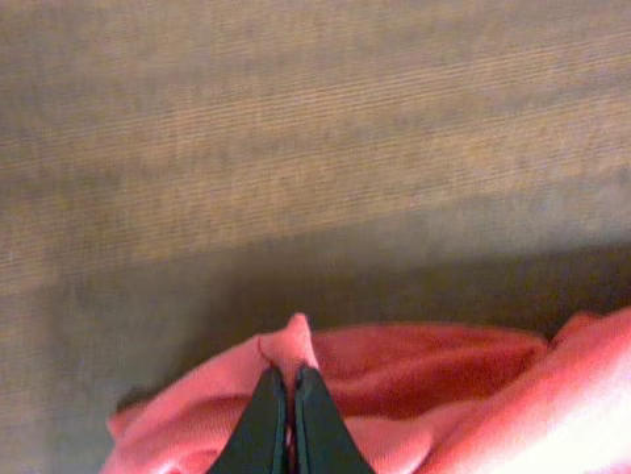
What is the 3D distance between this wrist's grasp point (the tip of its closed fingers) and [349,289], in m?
0.091

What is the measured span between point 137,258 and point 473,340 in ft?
0.480

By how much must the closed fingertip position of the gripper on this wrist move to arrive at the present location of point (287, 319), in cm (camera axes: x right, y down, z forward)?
(-0.7, 0.1, 8.6)

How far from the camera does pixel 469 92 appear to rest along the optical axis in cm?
19.1

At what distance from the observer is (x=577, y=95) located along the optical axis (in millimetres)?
194

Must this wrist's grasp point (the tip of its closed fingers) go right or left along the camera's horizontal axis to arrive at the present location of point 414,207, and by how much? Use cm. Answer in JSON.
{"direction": "right", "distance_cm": 4.8}

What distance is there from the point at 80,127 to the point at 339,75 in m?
0.115

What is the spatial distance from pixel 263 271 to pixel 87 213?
0.079 meters

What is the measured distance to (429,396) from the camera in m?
0.175

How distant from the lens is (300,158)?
0.185 m

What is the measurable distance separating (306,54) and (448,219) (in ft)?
0.311

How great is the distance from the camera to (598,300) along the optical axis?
0.191 m

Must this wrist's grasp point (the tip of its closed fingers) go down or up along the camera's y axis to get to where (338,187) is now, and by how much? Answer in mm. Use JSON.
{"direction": "up", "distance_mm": 55}

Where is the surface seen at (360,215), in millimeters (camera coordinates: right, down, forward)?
(19, -9, 185)

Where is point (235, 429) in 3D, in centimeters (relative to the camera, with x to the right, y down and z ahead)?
(-1.2, 3.0, 6.6)

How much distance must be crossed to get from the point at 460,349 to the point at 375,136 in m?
0.096

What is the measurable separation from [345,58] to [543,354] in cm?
14.9

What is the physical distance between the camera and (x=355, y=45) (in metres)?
0.188

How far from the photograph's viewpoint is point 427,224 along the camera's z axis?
0.187 m

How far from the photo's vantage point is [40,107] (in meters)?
0.178

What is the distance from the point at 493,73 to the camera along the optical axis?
7.56 inches

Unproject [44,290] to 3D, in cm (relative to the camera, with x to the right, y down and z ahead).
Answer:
(-11.5, 2.3, 17.5)
